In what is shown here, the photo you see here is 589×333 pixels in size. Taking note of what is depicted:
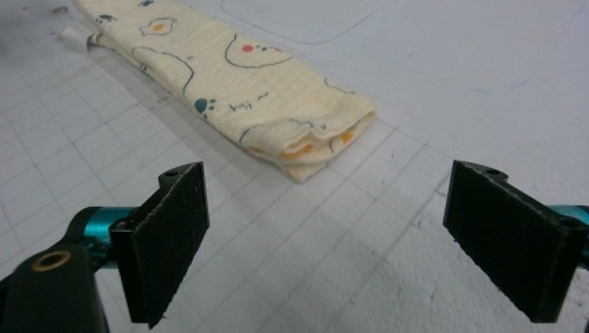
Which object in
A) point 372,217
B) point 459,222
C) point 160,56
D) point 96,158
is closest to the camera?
point 459,222

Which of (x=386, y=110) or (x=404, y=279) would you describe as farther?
(x=386, y=110)

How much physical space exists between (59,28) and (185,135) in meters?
0.24

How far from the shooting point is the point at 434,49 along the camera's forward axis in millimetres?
225

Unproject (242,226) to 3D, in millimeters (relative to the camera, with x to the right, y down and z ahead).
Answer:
(-26, 30, 151)

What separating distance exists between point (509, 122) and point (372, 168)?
3.43 inches

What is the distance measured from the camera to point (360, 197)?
0.15 meters

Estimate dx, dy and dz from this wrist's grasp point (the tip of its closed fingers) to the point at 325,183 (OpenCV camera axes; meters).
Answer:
(0.008, 0.003, 0.050)

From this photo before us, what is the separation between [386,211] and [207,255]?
0.292 ft

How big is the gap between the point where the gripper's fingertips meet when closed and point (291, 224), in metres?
0.04

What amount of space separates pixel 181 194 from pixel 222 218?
73mm

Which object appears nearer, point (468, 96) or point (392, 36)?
point (468, 96)

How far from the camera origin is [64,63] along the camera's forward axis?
0.27m

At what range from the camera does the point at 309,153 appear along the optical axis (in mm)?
155

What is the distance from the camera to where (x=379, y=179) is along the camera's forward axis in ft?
0.53

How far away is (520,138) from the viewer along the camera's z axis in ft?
0.55

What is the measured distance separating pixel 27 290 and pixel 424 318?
124 millimetres

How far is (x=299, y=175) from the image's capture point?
16.0cm

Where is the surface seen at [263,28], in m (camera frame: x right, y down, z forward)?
(-0.027, -0.122, 0.266)

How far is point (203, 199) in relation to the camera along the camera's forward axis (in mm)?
100

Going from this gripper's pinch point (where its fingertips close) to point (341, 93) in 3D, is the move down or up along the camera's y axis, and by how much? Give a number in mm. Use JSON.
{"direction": "up", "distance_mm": 49}

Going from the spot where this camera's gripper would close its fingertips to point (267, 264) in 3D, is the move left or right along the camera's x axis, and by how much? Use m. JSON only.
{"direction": "left", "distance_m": 0.021}

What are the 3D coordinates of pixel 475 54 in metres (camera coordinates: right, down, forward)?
(0.131, -0.080, 0.216)

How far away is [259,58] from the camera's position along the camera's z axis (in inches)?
7.91

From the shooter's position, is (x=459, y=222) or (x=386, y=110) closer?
(x=459, y=222)

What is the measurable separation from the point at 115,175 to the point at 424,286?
0.17 meters

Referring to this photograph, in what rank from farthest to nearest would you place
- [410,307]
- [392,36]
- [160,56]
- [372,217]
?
[392,36] > [160,56] > [372,217] > [410,307]
